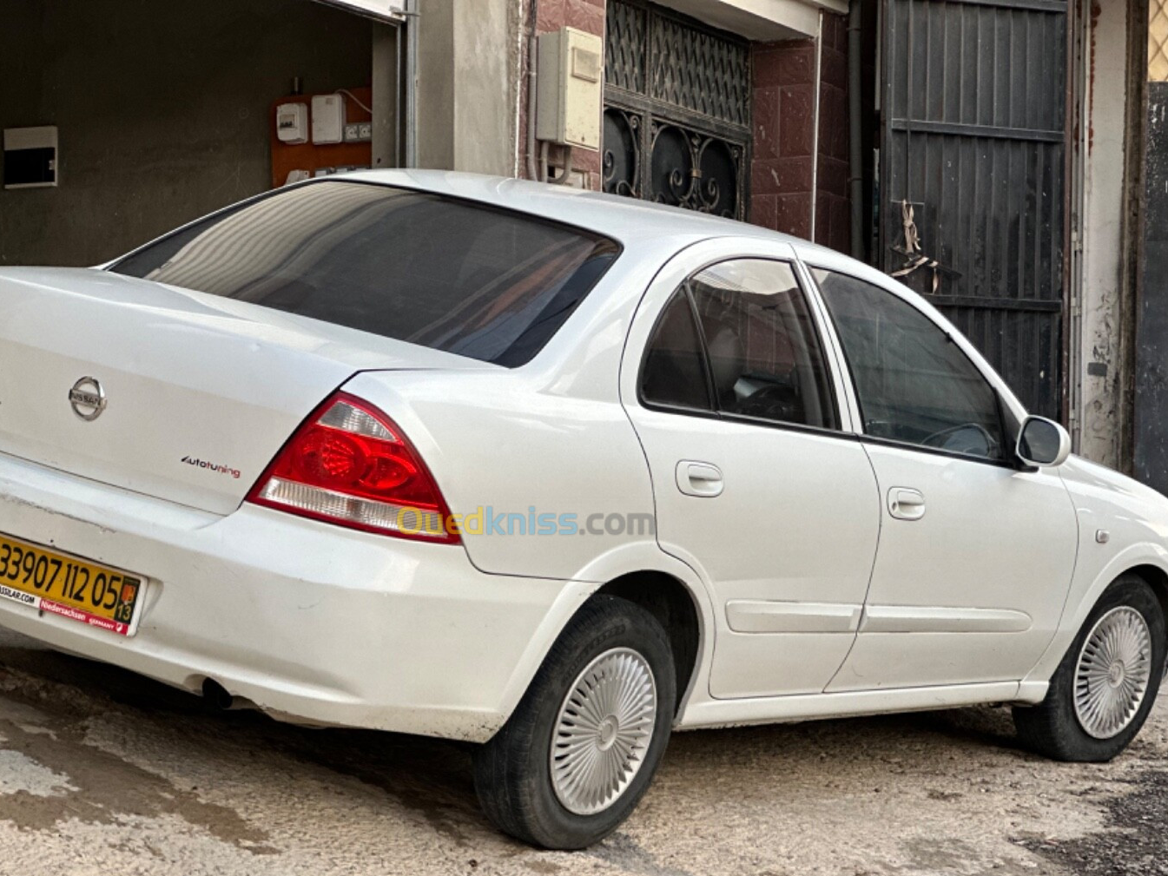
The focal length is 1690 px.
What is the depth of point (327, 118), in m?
8.680
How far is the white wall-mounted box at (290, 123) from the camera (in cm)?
884.4
